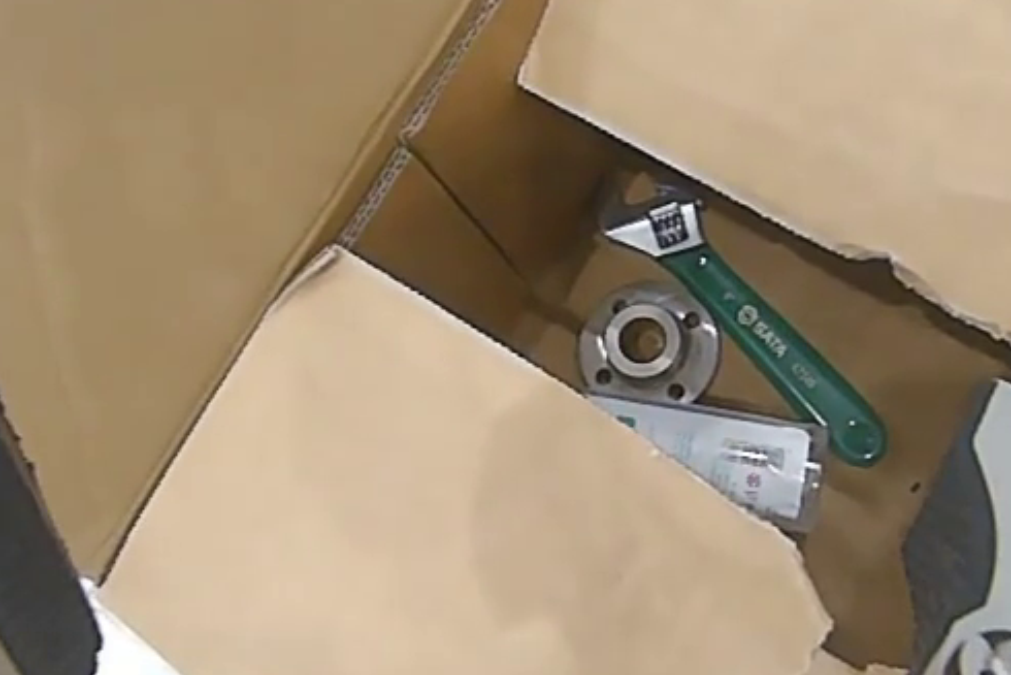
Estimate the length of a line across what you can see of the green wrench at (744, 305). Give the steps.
Physical size ≈ 14.4 cm
Edge pixels: (622, 188), (886, 441)
Size in pixels = √((886 - 622)² + (441 - 188)²) = 366 px
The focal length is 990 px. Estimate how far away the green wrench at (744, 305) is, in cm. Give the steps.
Depth = focal length × physical size / size in pixels = 990 × 14.4 / 366 = 39.0 cm
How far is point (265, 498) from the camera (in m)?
0.263
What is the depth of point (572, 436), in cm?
24.0
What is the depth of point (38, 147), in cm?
24.9
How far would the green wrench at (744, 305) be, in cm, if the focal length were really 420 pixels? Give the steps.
Depth = focal length × physical size / size in pixels = 420 × 14.4 / 366 = 16.5 cm
